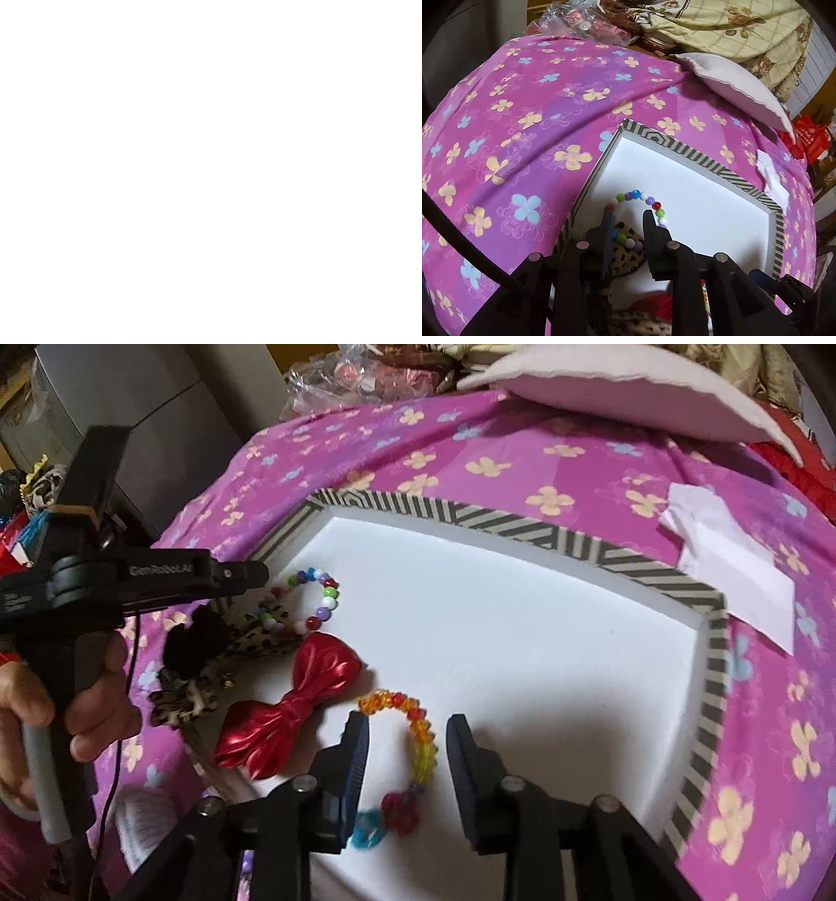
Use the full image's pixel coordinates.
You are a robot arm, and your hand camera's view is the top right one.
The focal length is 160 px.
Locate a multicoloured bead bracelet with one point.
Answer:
(643, 197)

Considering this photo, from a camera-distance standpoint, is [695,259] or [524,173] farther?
[524,173]

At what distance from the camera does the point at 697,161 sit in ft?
0.659

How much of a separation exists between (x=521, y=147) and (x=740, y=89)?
1.343 ft

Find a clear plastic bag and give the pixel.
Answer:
[582,19]

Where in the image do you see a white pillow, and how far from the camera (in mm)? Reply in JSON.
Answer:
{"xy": [733, 85], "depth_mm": 248}

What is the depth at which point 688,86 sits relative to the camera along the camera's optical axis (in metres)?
0.352

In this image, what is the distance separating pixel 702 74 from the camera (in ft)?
0.800

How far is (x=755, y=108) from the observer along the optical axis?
0.296 m

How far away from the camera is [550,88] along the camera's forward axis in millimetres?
244

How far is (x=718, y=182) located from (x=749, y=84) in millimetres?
278

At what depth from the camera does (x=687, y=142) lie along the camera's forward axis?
24.6cm

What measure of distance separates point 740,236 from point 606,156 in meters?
0.227

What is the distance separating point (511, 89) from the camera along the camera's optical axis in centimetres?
22.4

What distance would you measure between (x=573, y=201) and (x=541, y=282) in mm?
114

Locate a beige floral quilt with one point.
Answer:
(745,28)

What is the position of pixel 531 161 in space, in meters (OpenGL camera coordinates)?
(-0.118, 0.009, -0.169)

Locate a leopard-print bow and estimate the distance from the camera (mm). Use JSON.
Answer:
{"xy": [626, 254], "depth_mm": 135}

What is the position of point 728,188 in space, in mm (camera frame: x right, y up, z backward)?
(156, -31, -214)

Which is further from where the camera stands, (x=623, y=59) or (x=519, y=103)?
(x=623, y=59)

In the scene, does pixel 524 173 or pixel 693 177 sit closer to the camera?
pixel 524 173

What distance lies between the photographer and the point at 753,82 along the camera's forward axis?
27.1cm
